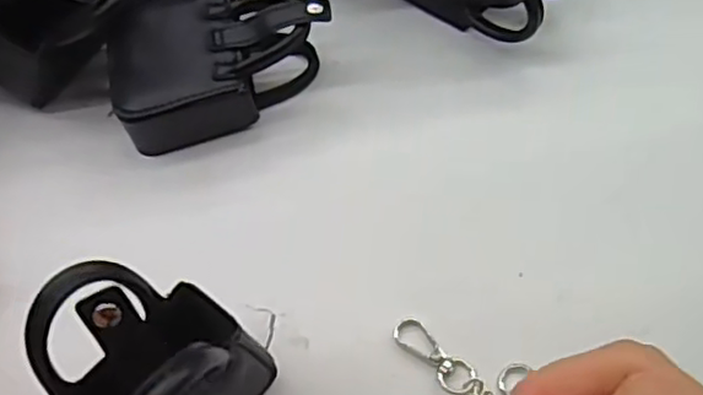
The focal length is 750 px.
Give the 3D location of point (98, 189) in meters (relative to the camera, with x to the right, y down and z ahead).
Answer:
(-0.121, -0.004, 0.366)

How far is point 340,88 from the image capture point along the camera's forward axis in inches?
15.52

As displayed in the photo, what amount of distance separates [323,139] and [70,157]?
0.125m

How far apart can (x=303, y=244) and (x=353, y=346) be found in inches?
2.48

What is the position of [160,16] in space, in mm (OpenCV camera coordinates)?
(-94, -90, 373)

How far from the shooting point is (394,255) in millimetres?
358

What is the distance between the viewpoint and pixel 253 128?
0.382 metres

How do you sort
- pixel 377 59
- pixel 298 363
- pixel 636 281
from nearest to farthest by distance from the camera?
pixel 298 363
pixel 636 281
pixel 377 59

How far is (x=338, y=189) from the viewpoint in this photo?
0.374 meters

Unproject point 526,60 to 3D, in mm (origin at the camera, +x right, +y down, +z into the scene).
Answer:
(94, -73, 393)

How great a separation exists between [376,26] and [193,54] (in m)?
0.103

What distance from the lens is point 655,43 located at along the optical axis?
0.393 metres

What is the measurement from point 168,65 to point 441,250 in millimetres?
158

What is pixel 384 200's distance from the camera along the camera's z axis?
0.374 meters

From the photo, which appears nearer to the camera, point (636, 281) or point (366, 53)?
point (636, 281)

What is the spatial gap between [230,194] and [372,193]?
7.0 centimetres

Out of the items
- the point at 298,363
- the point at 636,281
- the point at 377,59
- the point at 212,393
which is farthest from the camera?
the point at 377,59

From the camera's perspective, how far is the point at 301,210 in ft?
1.204

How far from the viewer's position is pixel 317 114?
38.9 centimetres

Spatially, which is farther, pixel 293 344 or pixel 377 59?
pixel 377 59

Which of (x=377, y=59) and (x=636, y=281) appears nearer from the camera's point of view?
(x=636, y=281)

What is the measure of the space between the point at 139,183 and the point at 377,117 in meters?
0.124

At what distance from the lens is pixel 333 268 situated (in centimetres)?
35.1
